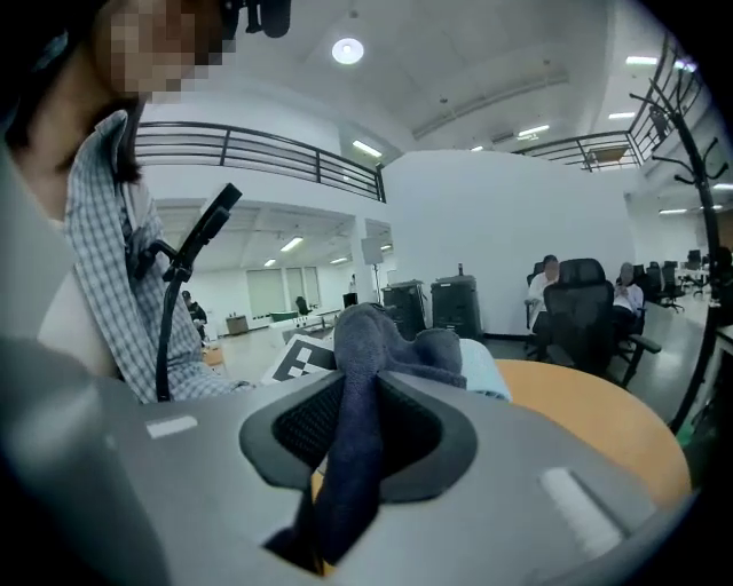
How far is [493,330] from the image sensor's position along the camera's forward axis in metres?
2.08

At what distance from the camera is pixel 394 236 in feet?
10.40

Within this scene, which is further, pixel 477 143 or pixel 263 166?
pixel 477 143

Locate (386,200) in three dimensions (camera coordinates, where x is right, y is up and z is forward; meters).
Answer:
(0.411, 1.758, 3.204)

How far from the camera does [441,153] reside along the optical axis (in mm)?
2262

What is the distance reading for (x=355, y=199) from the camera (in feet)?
8.85

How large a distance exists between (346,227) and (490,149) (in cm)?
486.2

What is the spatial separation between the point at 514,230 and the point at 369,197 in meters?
2.43

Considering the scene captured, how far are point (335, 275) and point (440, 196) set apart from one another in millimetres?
4135

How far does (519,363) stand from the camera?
0.53 meters

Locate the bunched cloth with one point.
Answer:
(412, 353)

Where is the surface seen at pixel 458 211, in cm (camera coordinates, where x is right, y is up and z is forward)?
(138.1, 116.1, 226.3)

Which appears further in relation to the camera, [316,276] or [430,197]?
[316,276]

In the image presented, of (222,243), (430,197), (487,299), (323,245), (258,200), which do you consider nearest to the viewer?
(258,200)

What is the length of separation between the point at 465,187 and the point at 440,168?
1.823 ft

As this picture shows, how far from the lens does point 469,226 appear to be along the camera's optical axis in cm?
219.0

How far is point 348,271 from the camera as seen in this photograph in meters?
5.98

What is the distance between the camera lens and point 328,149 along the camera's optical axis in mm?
2663
